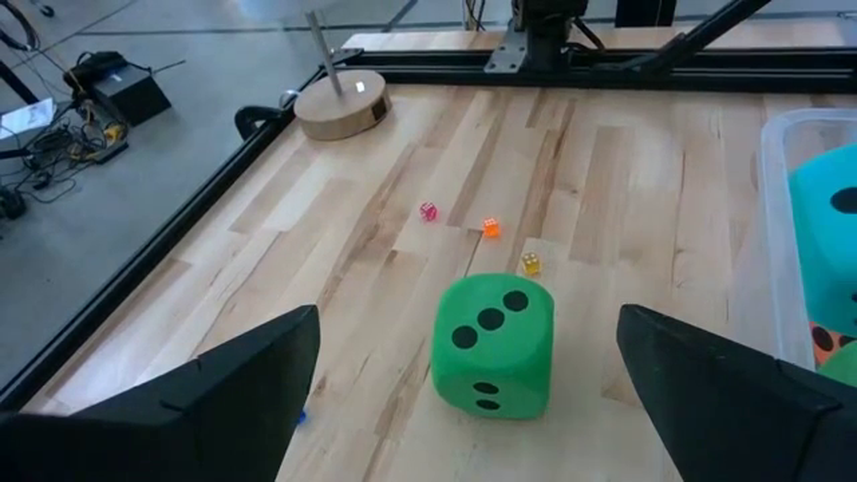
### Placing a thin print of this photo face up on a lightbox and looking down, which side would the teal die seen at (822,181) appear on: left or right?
Right

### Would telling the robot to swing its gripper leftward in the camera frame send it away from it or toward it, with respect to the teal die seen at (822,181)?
Away from it

